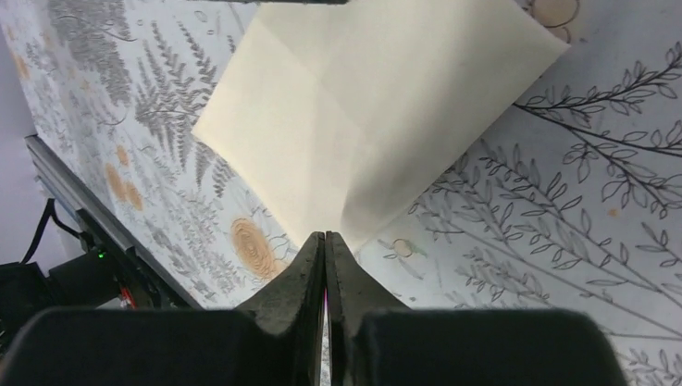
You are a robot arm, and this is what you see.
<question>how far away is point (263, 232) from the camera in this shot
A rough figure will do. Write numbers in words.</question>
<answer>Twenty-two centimetres.</answer>
<question>Check: point (132, 106) nearer than 10 centimetres to camera? True or false?</question>
<answer>False.</answer>
<question>Could you estimate how far point (669, 296) is from the camera? A rough figure will do. Write numbers in words.</question>
<answer>Ten centimetres.</answer>
<question>Along the viewing direction, how far away is point (104, 44)? A rough figure will do. Write numbers in words.</question>
<answer>Twenty-eight centimetres.</answer>
<question>Estimate depth: point (368, 288). A rough figure will do. Write numbers in words.</question>
<answer>Nine centimetres.</answer>
